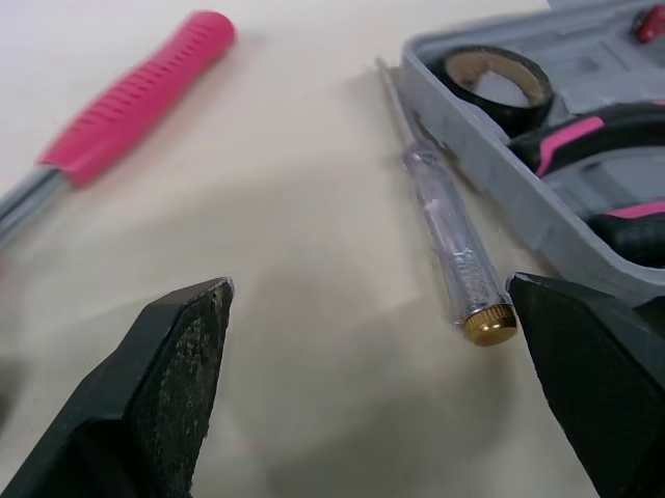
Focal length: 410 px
| the spot at pixel (x=609, y=122) or the spot at pixel (x=469, y=394) farther away | the spot at pixel (x=609, y=122) |
| sensor-to-spot at pixel (x=540, y=186) distance | 4.2 inches |
| lens-to-spot at pixel (x=381, y=255) distance | 4.7 inches |
| viewer distance to the spot at pixel (x=452, y=335) | 4.2 inches |
| range to the spot at pixel (x=458, y=258) | 4.4 inches |
| straight-line distance the spot at pixel (x=540, y=186) to the spot at pixel (x=458, y=258) | 1.1 inches |
| range the spot at pixel (x=452, y=335) to the spot at pixel (x=469, y=394) | 0.6 inches |
| camera range to the spot at pixel (x=569, y=269) | 4.1 inches |
